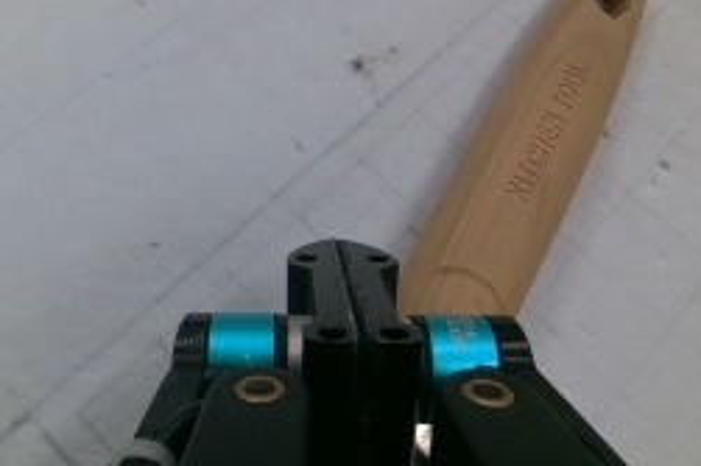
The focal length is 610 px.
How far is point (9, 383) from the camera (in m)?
0.114
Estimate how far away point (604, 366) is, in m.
0.121
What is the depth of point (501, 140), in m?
0.129
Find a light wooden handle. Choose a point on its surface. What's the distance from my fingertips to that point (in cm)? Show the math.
Where the fingertips would meet: at (331, 305), depth ≈ 11.4 cm
Light wooden handle: at (540, 140), depth ≈ 12.9 cm
Forward = object depth − fingertip depth = 12.9 − 11.4 = 1.5 cm
Right of the fingertips ≈ 4.6 cm
Down from the fingertips ≈ -3.4 cm
Straight-line distance = √(forward² + right² + down²) = √(1.5² + 4.6² + (-3.4)²) = 5.9 cm
